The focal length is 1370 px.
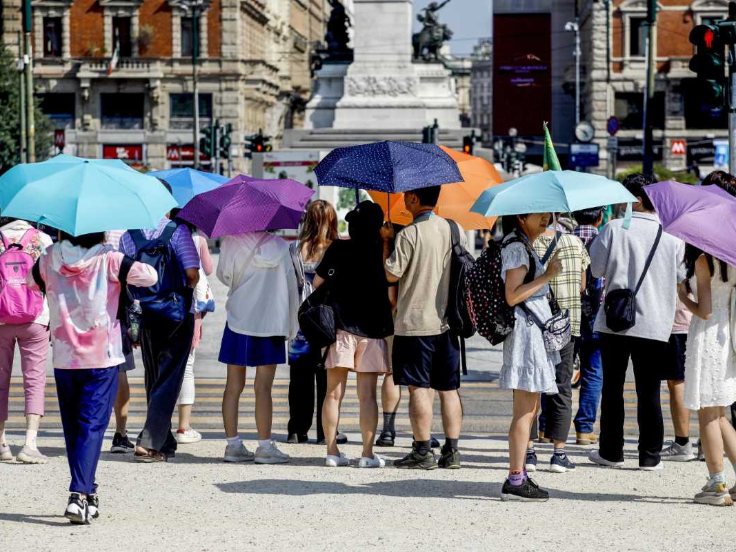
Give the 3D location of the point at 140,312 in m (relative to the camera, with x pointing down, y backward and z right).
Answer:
(0.24, -8.81, -1.46)

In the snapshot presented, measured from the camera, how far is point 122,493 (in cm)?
792

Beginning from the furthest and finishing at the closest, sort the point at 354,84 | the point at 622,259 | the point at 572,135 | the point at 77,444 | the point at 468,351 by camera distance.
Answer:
the point at 572,135
the point at 354,84
the point at 468,351
the point at 622,259
the point at 77,444

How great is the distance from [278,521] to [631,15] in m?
64.6

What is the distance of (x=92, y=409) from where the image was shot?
7141 mm

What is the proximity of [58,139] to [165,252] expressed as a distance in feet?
202

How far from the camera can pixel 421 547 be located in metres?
6.59

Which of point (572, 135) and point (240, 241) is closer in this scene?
point (240, 241)

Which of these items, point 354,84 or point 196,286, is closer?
point 196,286

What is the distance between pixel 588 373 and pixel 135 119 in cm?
6276

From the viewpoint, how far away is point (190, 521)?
7.17 metres

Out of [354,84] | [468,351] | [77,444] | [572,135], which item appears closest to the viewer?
[77,444]

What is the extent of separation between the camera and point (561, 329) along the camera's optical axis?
25.6 feet

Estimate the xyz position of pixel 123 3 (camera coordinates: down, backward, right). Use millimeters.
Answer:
(-14199, -71392, -12708)

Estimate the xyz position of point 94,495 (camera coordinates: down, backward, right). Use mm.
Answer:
(1157, -7247, -1443)

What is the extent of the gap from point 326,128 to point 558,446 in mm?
33666

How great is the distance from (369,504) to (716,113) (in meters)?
48.3

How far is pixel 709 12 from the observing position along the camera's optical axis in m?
68.8

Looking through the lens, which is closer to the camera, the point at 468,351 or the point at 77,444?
the point at 77,444

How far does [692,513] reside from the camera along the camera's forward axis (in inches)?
292

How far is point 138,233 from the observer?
8.85 meters

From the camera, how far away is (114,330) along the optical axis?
284 inches

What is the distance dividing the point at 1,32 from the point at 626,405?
65.6m
